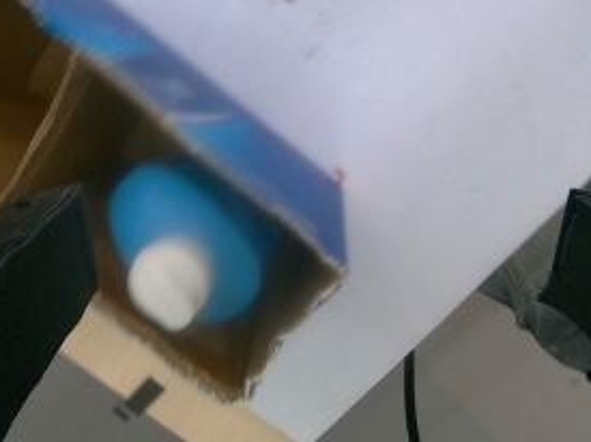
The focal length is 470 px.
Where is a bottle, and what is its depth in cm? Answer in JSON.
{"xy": [190, 249], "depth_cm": 18.9}
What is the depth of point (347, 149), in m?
0.359
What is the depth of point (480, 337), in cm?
107.7
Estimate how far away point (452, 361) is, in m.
1.098
